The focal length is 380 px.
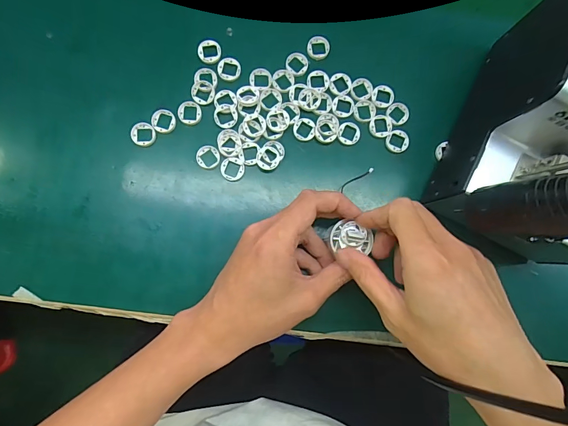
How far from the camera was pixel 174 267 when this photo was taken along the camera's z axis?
34.0 cm

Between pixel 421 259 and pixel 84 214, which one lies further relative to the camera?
pixel 84 214

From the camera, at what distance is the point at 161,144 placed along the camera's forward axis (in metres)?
0.354

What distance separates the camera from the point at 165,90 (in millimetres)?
361

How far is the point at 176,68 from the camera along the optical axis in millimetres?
362

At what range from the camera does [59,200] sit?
342 millimetres

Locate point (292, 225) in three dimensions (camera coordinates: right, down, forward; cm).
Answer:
(0.7, 0.9, 28.0)

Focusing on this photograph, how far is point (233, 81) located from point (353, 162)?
138 mm

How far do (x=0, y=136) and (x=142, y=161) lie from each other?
12.8 cm

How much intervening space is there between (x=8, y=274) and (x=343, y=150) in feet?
1.043

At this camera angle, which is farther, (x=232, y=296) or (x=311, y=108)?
(x=311, y=108)

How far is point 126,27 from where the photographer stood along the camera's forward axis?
0.373 meters

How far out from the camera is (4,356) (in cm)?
93.7

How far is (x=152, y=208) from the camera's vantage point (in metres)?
0.345

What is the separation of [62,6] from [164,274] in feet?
0.932

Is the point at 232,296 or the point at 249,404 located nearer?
the point at 232,296

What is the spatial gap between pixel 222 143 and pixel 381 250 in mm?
172

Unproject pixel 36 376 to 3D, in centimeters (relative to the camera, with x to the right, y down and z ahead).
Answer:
(-65.9, 43.4, 101.1)

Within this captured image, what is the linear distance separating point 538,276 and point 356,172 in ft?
0.672

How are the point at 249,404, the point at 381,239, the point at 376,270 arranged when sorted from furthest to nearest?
the point at 249,404, the point at 381,239, the point at 376,270

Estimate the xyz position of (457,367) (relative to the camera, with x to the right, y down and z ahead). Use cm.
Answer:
(10.9, 9.7, 23.9)

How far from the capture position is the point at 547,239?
0.295 m

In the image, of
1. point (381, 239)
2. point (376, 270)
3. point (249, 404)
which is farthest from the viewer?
point (249, 404)
